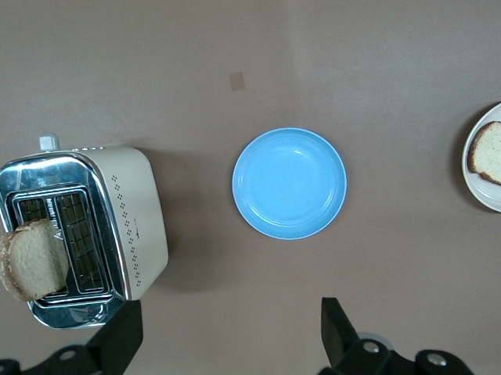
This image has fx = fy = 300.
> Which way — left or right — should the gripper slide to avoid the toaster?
right
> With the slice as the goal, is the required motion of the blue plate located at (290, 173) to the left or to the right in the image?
left
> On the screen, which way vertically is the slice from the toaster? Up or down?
down
